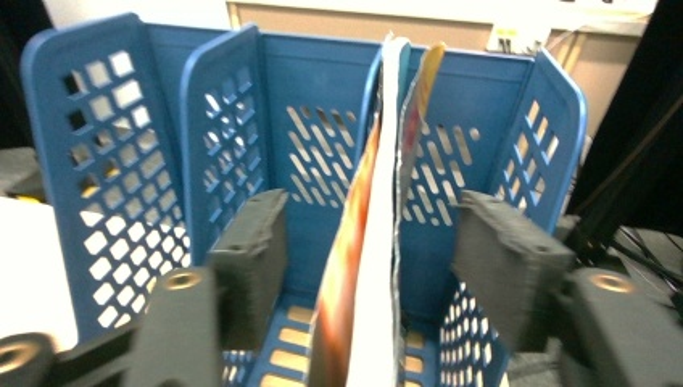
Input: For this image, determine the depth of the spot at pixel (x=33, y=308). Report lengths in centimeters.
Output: 35.6 cm
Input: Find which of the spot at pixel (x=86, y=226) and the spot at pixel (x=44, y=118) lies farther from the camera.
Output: the spot at pixel (x=86, y=226)
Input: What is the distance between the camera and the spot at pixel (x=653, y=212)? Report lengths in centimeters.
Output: 111.5 cm
